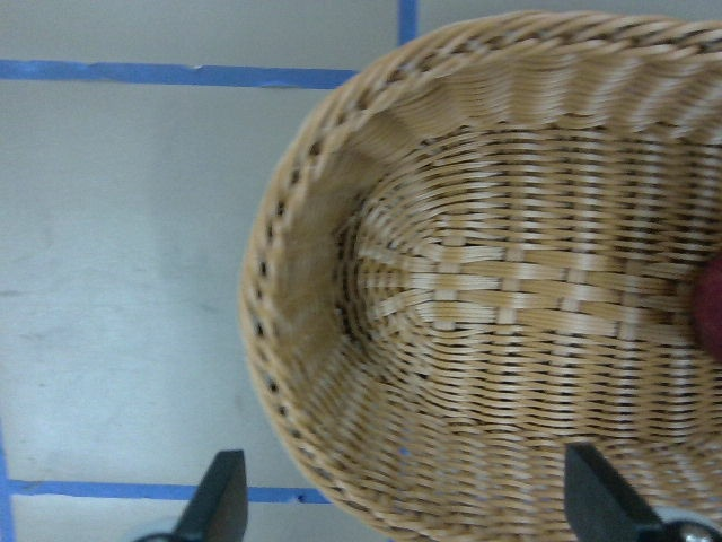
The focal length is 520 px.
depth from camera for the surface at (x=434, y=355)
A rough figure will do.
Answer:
11 inches
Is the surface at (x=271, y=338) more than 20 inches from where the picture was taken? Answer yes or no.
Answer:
No
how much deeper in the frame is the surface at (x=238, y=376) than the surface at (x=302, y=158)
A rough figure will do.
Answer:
4 inches
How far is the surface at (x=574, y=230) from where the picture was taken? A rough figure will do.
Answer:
11 inches
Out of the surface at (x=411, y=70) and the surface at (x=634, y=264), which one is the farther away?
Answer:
The surface at (x=634, y=264)
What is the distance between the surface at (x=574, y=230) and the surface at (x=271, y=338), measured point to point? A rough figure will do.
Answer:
7 inches
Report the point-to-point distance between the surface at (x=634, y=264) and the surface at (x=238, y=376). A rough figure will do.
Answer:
9 inches
